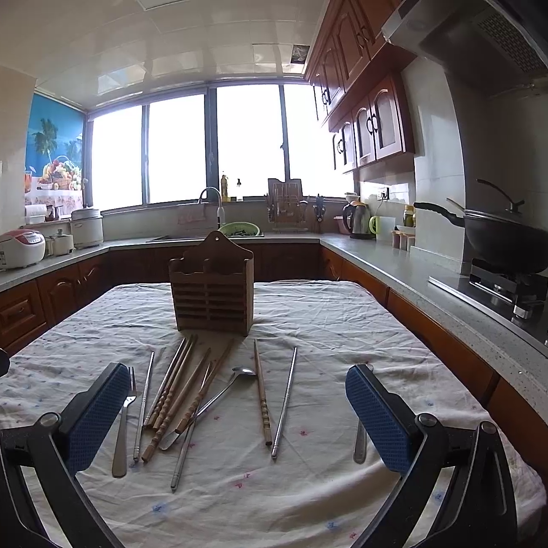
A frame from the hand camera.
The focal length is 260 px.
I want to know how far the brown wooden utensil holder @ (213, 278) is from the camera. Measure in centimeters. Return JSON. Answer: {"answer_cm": 45.5}
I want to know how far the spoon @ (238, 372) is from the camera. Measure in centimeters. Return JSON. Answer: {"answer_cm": 34.6}
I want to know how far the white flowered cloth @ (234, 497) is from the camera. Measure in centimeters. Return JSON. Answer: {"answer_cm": 16.8}
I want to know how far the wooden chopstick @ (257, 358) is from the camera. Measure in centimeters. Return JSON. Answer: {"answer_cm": 38.8}
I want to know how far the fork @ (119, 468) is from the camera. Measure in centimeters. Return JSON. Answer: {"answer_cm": 18.9}
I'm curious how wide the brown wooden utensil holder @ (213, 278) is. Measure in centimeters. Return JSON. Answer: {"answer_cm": 15.3}
